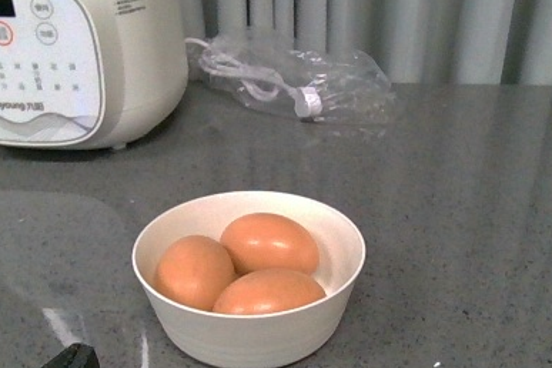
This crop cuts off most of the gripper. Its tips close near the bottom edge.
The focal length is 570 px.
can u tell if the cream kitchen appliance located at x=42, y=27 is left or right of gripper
left
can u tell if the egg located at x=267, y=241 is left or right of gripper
left
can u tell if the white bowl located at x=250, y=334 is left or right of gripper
left
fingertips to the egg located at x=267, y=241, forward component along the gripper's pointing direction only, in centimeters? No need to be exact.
19 cm
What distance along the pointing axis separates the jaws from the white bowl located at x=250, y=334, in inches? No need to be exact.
5 in
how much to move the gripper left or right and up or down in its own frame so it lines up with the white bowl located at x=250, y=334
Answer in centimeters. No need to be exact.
2 cm left, 9 cm down
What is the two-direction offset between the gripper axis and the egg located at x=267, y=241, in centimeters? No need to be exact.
1 cm left, 9 cm down
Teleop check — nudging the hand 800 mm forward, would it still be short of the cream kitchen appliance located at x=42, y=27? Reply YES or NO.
NO
